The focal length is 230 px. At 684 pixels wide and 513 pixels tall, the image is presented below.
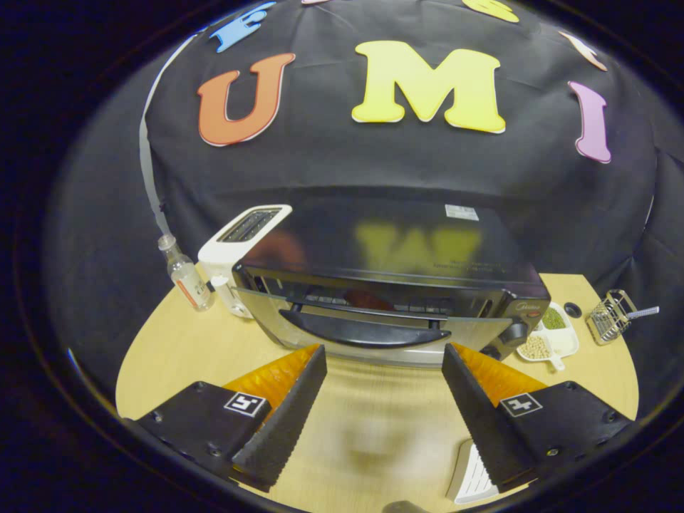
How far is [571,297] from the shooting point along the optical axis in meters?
0.33

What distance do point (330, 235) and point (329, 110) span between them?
381 millimetres

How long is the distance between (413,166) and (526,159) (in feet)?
0.95

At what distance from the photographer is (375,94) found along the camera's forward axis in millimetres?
383

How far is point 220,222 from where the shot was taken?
0.64 metres

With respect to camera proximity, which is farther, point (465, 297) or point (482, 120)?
point (482, 120)

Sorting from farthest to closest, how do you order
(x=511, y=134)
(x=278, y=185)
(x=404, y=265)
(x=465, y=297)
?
(x=278, y=185)
(x=511, y=134)
(x=404, y=265)
(x=465, y=297)

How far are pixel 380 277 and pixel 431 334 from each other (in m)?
0.07

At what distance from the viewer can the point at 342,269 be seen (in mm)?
220

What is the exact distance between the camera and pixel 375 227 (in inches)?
11.42

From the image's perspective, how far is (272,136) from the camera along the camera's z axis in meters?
0.48

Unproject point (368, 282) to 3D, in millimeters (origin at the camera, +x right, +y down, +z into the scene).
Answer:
(24, 27, 204)

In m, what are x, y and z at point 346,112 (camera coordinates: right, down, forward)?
(-0.010, -0.373, 0.420)

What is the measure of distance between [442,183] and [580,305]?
0.49 metres

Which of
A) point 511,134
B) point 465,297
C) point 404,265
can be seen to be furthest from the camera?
point 511,134

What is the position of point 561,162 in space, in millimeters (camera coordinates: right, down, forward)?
(528, -289, 320)

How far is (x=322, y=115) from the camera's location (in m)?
0.43

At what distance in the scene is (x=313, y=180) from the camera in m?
0.53

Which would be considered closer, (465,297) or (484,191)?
(465,297)

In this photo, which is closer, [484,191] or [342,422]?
[342,422]

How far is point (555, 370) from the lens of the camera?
0.672ft

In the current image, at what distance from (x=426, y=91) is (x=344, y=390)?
671mm

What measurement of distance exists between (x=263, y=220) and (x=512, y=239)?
423 millimetres
